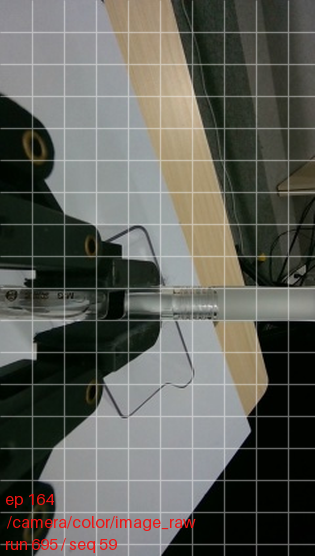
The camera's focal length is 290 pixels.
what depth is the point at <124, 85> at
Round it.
25 cm
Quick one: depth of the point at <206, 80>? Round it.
117 cm
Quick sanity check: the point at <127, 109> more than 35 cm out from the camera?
no
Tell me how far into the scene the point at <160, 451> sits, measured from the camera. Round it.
36 cm
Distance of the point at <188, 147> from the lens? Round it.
34 cm
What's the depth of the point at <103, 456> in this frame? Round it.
31 cm
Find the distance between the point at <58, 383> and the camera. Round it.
6 cm
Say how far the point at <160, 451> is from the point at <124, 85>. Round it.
41 cm
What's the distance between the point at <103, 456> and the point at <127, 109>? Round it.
35 cm
